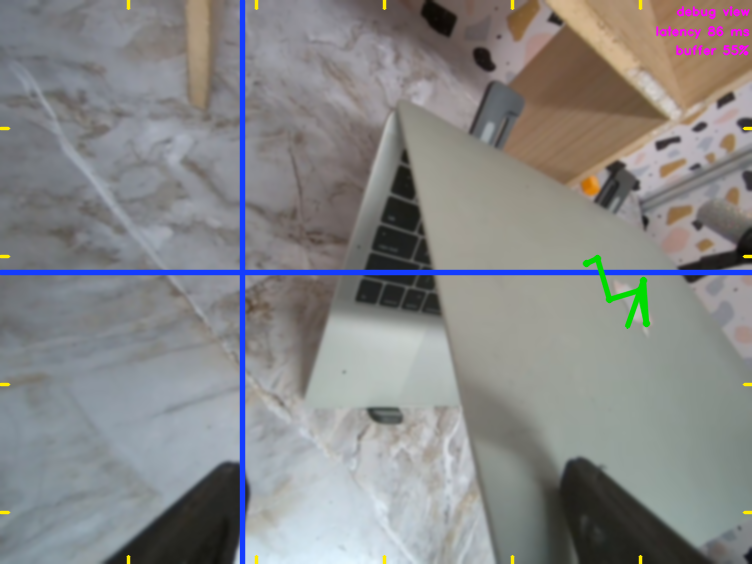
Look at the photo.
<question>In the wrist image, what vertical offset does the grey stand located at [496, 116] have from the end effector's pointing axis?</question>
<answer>Up 93 millimeters</answer>
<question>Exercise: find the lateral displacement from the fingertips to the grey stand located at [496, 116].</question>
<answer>Right 59 millimeters</answer>
